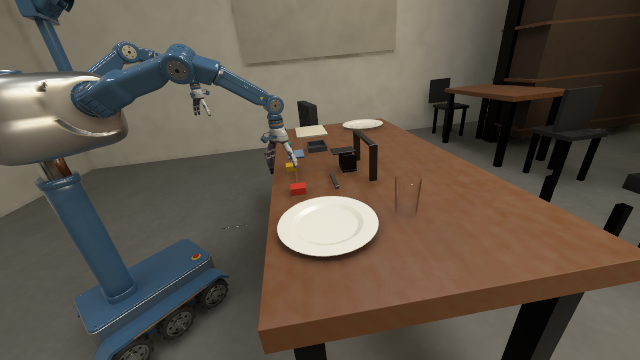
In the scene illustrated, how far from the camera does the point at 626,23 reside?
257.2cm

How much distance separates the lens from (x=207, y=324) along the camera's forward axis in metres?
1.28

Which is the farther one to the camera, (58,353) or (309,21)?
(309,21)

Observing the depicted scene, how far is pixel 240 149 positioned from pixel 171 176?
1.15 metres

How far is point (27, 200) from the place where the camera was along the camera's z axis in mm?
2928

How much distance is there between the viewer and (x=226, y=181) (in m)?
2.99

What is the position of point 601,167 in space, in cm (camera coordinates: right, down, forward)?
(283.8, -12.6, 245.6)

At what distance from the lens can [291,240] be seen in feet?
2.03

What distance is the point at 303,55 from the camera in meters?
3.63

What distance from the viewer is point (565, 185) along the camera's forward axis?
2210 mm

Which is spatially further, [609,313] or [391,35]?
[391,35]

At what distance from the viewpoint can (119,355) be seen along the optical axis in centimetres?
102.2

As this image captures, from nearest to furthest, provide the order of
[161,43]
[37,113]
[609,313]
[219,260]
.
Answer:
[37,113] → [609,313] → [219,260] → [161,43]

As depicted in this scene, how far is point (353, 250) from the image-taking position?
563 millimetres

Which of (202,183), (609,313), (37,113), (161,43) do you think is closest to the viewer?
(37,113)

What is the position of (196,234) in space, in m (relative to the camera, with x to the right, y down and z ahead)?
(-1.031, 0.455, 2.034)

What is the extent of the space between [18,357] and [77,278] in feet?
1.78

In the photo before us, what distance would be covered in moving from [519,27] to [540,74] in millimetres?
594

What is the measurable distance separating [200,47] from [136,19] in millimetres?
812

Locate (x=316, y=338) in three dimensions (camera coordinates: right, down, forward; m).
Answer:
(-0.007, 0.296, 0.455)

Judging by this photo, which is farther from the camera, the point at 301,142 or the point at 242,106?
the point at 242,106

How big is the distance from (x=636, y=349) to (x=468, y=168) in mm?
1054

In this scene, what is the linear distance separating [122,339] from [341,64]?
388.8cm
